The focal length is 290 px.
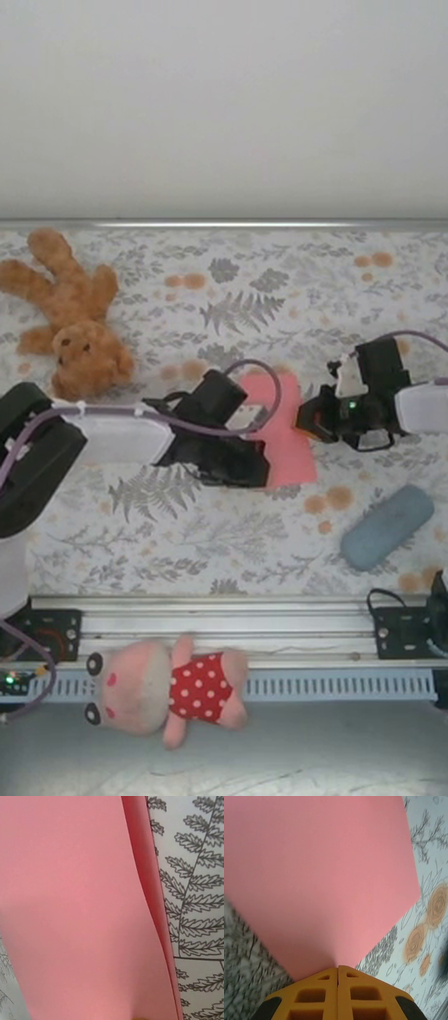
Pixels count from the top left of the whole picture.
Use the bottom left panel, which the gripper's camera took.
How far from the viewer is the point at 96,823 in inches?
3.35

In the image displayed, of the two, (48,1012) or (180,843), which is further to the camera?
(48,1012)

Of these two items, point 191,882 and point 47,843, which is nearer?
point 191,882

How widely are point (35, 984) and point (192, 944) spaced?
0.355ft

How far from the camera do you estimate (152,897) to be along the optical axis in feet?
0.242

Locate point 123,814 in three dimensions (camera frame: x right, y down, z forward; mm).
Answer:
(3, -24, 76)

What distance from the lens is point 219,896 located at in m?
0.059

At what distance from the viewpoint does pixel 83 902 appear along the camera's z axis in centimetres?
9.9

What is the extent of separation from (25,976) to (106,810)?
0.112 m

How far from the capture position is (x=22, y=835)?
12.5 centimetres

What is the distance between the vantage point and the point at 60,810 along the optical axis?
9.8 centimetres

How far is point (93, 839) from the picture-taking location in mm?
88

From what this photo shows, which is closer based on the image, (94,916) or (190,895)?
(190,895)

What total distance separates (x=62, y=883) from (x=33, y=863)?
23 millimetres

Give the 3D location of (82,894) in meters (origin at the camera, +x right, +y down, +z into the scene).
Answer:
(-0.010, -0.005, 0.099)

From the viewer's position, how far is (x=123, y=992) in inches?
3.60

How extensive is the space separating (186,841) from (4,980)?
17.3 centimetres
